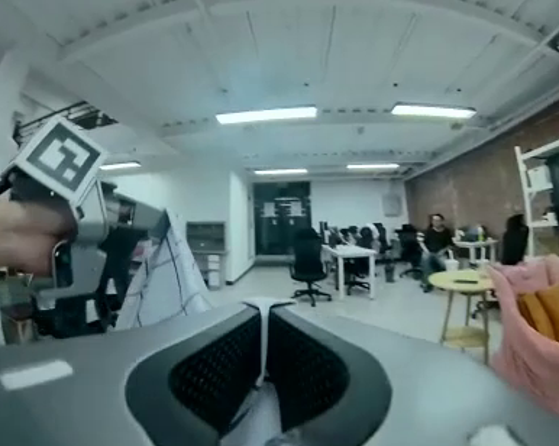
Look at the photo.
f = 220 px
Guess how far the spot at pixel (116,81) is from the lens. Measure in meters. 1.89 metres
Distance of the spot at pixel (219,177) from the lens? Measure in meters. 4.35 metres
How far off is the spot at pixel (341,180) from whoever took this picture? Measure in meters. 5.21 metres
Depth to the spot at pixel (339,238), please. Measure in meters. 4.02 metres
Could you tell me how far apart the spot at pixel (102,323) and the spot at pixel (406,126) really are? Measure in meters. 4.71 metres
